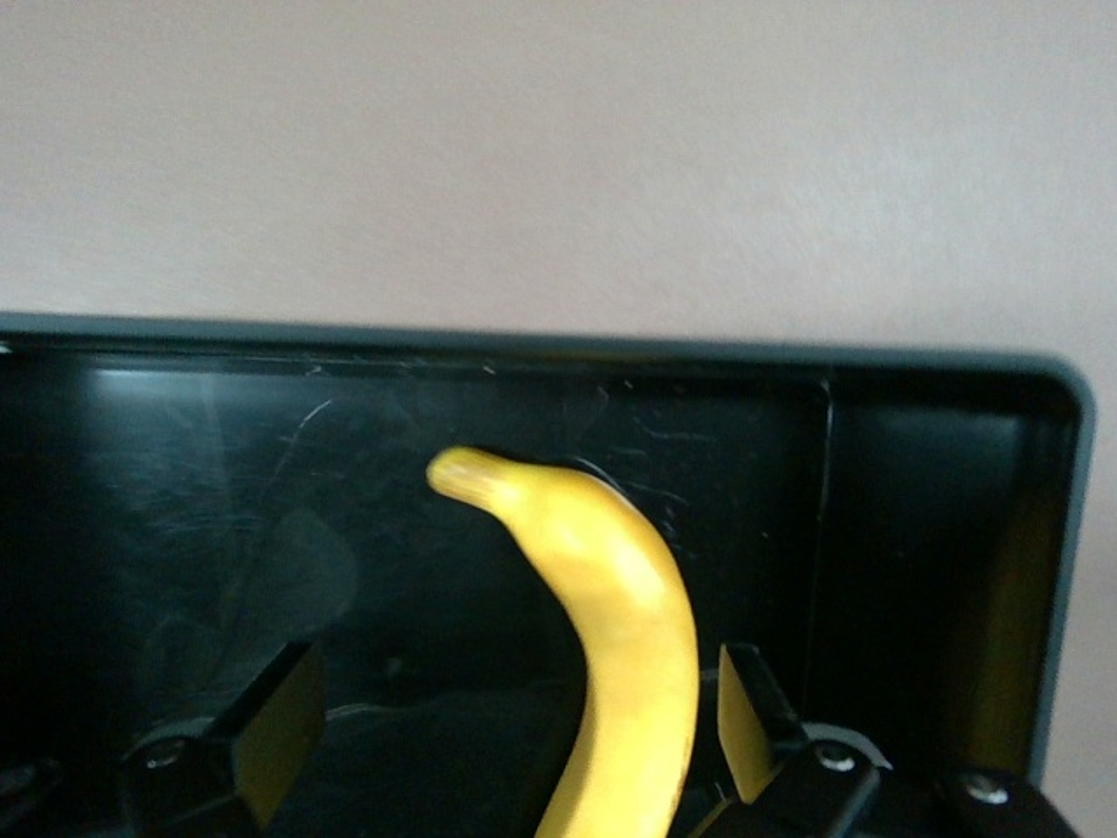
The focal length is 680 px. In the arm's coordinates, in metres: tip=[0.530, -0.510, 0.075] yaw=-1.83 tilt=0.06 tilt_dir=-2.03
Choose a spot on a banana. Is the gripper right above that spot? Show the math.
Banana: pixel (611, 631)
Spot straight below the gripper: (521, 581)
Offset right in the image ≈ 0.027 m
Offset up in the image ≈ -0.004 m
Image right, in the arm's axes = (cos(yaw), sin(yaw)) = (cos(-1.83), sin(-1.83)) = (-0.256, -0.967)
Image up, in the arm's axes = (-sin(yaw), cos(yaw)) = (0.967, -0.256)
Move = offset right · image right + offset up · image up = 0.027 · (-0.256, -0.967) + (-0.004) · (0.967, -0.256) = (-0.011, -0.025) m
Target = tip + move = (0.530, -0.510) + (-0.011, -0.025) = (0.519, -0.535) m
Length of the move = √((-0.011)² + (-0.025)²) = 0.027 m
Lined up (within 0.02 m)? 0.027 ≥ 0.02, so no
